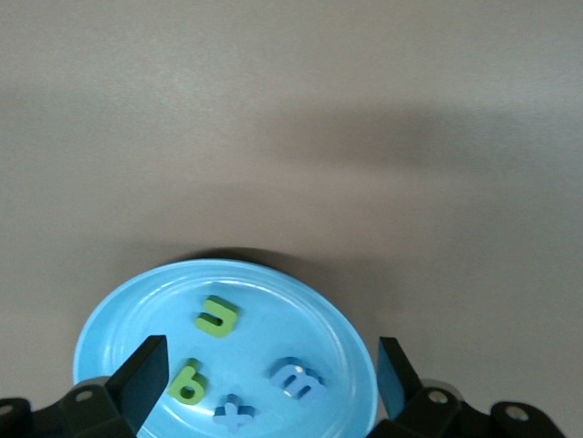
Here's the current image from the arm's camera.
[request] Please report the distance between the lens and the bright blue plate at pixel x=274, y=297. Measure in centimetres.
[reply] Approximately 23.1cm.
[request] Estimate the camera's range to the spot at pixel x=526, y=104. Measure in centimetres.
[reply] Around 19.5cm.
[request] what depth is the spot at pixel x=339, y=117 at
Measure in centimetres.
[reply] 20.2cm.
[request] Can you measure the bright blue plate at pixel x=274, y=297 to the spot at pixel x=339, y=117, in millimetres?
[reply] Approximately 118mm.
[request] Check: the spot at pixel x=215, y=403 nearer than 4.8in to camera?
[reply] nope
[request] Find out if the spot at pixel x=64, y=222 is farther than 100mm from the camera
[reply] yep
